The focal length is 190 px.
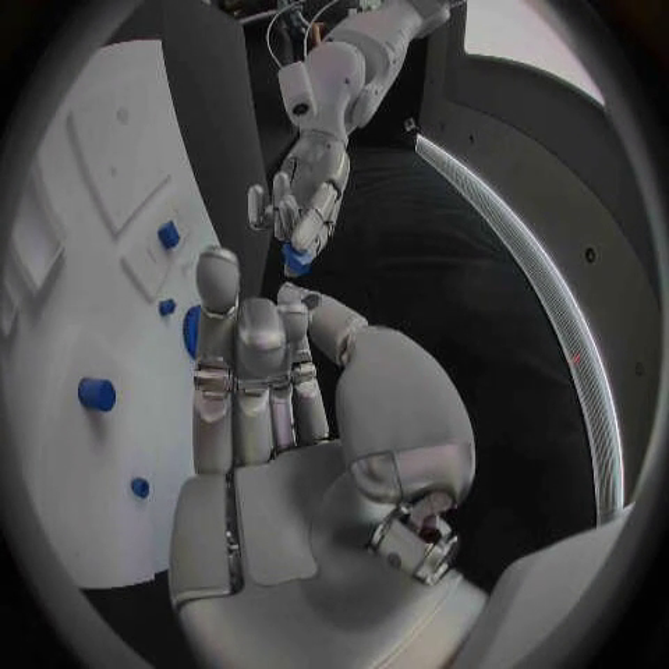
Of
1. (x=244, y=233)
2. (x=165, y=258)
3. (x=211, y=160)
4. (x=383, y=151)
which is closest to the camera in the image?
(x=165, y=258)

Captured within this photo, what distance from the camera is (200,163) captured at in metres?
0.200

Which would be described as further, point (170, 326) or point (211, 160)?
point (211, 160)

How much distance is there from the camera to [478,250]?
1093 mm

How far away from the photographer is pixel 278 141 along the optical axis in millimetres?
875

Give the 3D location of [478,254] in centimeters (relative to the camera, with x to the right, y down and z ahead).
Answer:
(109.1, -46.5, 106.9)

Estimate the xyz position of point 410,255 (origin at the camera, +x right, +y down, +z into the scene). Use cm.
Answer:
(48.7, -37.7, 103.7)

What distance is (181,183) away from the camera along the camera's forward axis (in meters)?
0.168

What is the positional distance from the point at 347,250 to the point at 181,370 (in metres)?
1.019

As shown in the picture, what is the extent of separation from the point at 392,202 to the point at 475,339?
42.30 inches

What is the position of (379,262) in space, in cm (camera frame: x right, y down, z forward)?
(28.2, -32.0, 100.8)

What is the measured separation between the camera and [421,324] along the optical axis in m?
0.822

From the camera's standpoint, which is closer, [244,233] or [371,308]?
[244,233]

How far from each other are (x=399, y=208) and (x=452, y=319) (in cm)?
88.6

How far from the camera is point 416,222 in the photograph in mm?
1217

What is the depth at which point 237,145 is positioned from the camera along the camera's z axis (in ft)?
1.018

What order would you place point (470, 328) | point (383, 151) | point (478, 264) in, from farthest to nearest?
1. point (383, 151)
2. point (478, 264)
3. point (470, 328)

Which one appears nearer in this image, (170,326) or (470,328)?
(170,326)

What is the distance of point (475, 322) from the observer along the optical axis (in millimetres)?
812

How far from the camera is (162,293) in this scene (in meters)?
0.158

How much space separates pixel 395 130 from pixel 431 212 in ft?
5.878

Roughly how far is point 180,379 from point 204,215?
196 mm

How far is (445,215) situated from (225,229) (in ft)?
5.491
